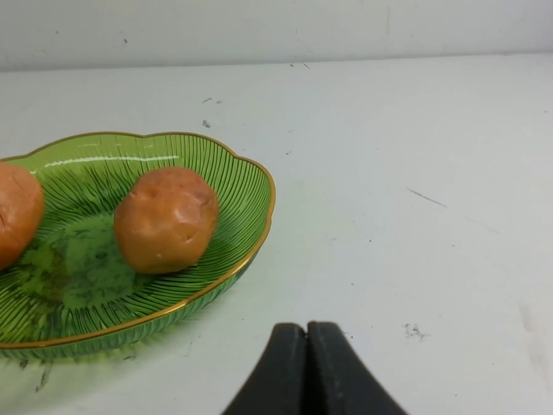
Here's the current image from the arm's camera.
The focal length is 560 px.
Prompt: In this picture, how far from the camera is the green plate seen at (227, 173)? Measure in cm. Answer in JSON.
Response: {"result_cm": 44.1}

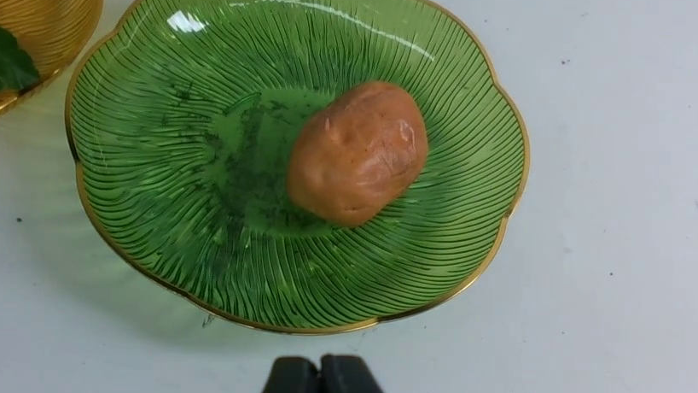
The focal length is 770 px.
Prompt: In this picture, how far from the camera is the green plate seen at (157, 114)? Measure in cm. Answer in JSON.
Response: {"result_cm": 45.2}

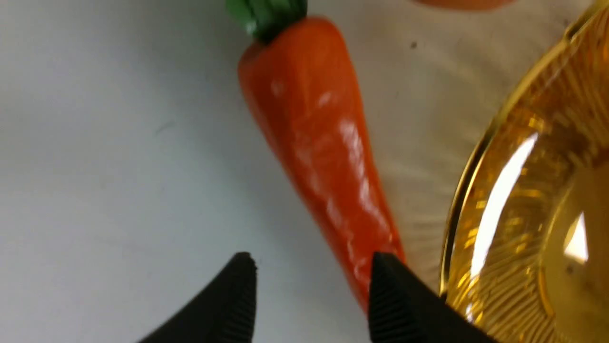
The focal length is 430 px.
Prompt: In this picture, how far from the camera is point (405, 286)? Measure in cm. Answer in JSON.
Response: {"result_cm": 9.5}

